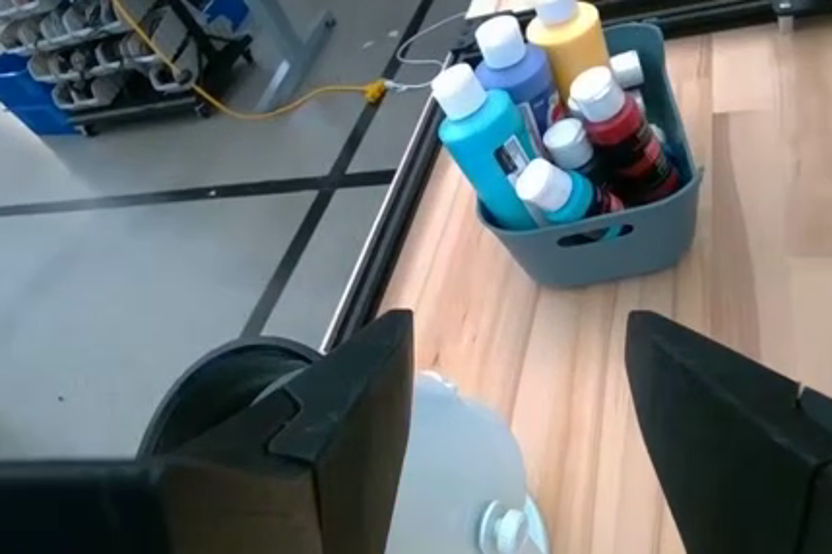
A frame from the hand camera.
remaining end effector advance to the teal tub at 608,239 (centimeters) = 27.1
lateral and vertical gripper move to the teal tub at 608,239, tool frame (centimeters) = right 7.7 / down 8.1
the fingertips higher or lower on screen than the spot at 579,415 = higher
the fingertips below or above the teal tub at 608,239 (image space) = below
